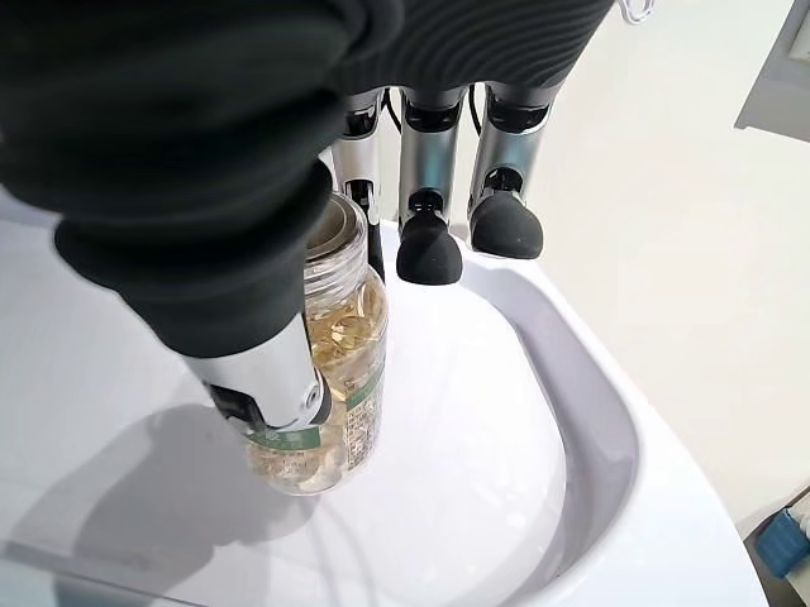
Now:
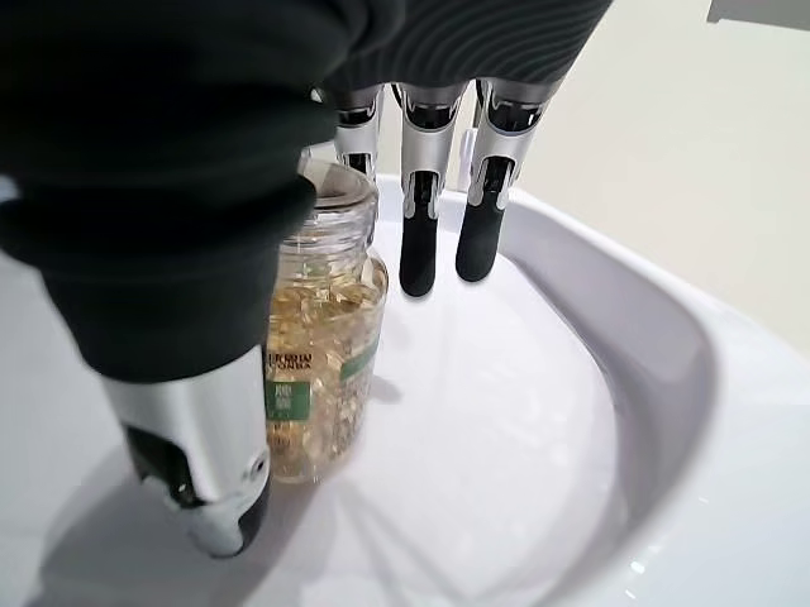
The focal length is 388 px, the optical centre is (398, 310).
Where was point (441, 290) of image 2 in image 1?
[447, 345]
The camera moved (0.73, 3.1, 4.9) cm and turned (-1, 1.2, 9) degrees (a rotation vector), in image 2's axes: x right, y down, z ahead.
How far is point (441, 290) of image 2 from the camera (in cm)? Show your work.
Same point in image 1: (447, 345)
Lens distortion: small
With the camera's turn undone = (447, 345) rotated by (1, -1.2, -9) degrees = (443, 331)
Disparity in y = 331 - 290 = 41 px
Pixels from centre = 331 - 310 = 21 px
Depth = (focal length * move down - pixels from centre * move ahead) / disparity = (388 * 3.1 - 21 * 4.9) / 41 = (1202.8 - 102.9) / 41 = 1099.9 / 41 = 26.8 cm
